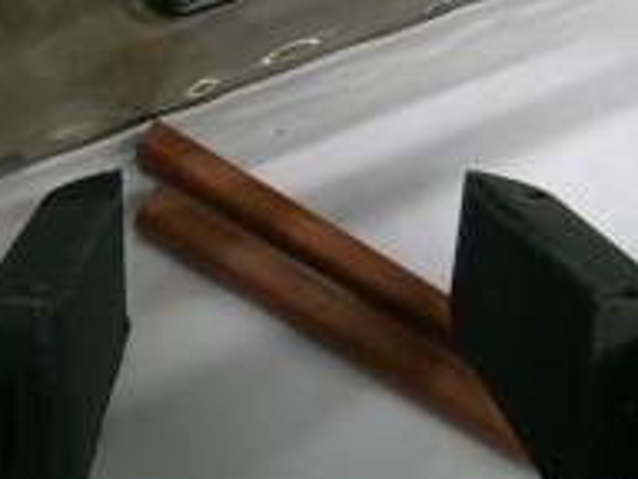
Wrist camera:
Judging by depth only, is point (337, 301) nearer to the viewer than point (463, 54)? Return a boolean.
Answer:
True
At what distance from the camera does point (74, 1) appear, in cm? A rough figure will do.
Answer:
Looks like 8 centimetres.
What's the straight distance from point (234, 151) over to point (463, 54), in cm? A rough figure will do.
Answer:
Straight line: 5 centimetres.
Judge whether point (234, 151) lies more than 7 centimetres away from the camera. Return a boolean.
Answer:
True
